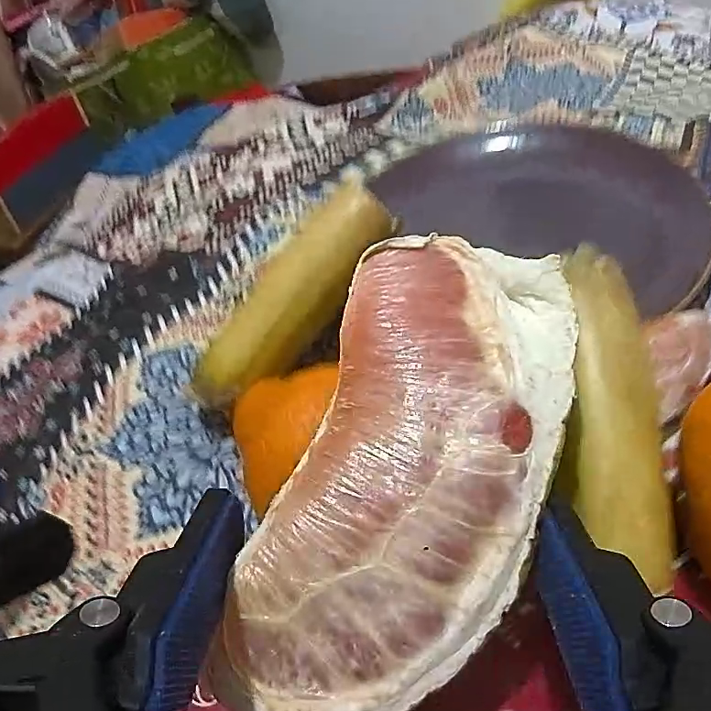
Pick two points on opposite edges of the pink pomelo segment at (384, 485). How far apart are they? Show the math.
Real span ≈ 4.9 cm
Endpoints: (304, 453), (533, 547)
Apparent span = √((533 − 304)² + (547 − 453)²) = 248 px
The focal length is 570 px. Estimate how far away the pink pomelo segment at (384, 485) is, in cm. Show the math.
Depth = focal length × real span / apparent span = 570 × 4.9 / 248 = 11.3 cm
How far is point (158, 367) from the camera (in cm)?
25.4
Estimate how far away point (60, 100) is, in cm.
92.8
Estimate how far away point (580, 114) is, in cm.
38.1
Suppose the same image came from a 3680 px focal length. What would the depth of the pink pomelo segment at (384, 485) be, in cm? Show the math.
Depth = focal length × real span / apparent span = 3680 × 4.9 / 248 = 72.7 cm
